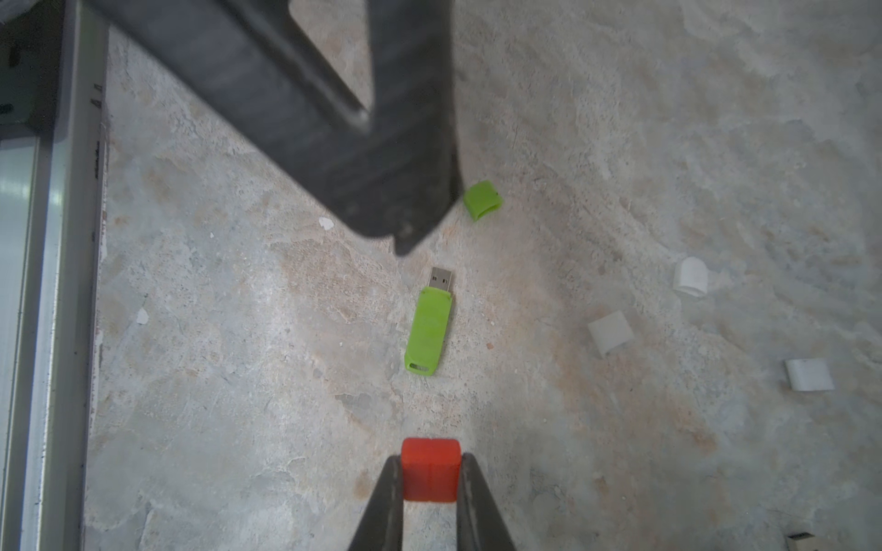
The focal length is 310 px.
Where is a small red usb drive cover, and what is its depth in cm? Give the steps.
Position in the image: (430, 469)
Edge pixels: (402, 469), (458, 471)
Size in pixels = √((458 − 402)² + (471 − 469)²) = 56 px
Real size ≈ 1.5 cm
Distance from the camera = focal length × real size / size in pixels = 310 × 1.5 / 56 = 8.3 cm
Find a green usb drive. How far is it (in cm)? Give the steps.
Position in the image: (430, 329)
Edge pixels: (418, 374), (443, 270)
Size in pixels = √((443 − 418)² + (374 − 270)²) = 107 px
Real size ≈ 5.8 cm
Distance from the camera = focal length × real size / size in pixels = 310 × 5.8 / 107 = 16.8 cm
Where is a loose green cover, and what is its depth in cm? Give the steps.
Position in the image: (481, 200)
Edge pixels: (466, 208), (497, 190)
Size in pixels = √((497 − 466)² + (208 − 190)²) = 36 px
Real size ≈ 2.2 cm
Distance from the camera = focal length × real size / size in pixels = 310 × 2.2 / 36 = 18.9 cm
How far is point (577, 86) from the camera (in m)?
0.219
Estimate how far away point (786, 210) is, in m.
0.202
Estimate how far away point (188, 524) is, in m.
0.151
